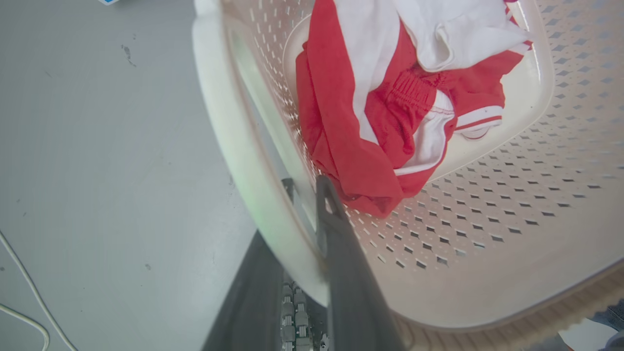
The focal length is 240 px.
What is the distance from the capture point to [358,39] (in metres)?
0.17
